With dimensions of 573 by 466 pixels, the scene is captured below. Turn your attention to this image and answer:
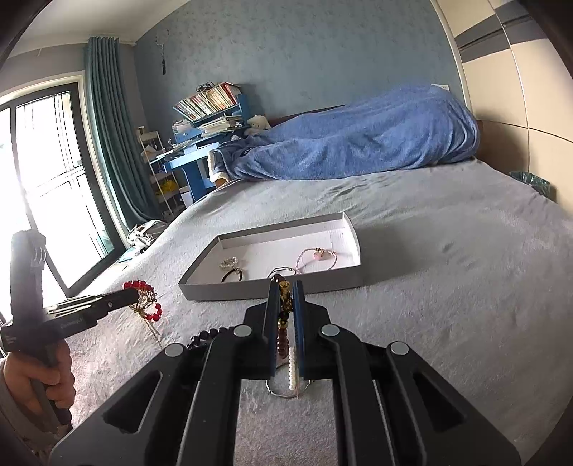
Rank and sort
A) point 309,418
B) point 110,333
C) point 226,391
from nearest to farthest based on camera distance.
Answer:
point 226,391, point 309,418, point 110,333

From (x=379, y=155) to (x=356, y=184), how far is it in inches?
10.06

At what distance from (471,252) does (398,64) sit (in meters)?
1.776

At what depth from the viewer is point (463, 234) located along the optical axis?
0.312m

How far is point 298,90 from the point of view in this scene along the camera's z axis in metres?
1.535

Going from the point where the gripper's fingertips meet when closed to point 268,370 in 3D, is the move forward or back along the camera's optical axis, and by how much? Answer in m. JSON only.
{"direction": "back", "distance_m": 0.063}

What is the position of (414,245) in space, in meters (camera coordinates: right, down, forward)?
(0.229, 0.017, 0.338)

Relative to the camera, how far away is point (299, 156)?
3.395 ft

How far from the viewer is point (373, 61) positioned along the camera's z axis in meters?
1.237

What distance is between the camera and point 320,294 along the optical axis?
0.987 ft

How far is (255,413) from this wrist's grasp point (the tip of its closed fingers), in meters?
0.140

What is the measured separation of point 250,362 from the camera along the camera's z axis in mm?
68

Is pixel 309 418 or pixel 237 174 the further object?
pixel 237 174

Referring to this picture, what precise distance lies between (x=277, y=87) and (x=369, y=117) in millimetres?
1006

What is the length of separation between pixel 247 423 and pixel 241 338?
6.24 inches

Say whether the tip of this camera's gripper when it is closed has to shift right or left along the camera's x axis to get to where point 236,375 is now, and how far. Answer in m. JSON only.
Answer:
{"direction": "left", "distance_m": 0.017}

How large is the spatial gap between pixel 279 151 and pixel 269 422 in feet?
3.631

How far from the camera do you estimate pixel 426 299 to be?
22.9 centimetres

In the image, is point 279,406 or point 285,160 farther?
point 285,160

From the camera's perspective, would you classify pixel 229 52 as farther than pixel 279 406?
Yes

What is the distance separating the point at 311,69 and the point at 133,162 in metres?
1.866

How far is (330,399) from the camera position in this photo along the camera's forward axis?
0.160 m

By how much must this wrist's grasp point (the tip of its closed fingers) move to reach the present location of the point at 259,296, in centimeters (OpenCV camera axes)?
(-3.8, 5.5, 19.0)

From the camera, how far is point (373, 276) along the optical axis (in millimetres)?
301

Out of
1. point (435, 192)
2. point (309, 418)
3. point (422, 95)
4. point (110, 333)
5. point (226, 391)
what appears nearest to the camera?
point (226, 391)

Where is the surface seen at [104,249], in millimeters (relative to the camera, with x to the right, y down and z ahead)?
(-1809, 144, 1674)

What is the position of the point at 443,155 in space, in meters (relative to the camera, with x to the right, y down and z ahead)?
(0.664, -0.332, 0.700)
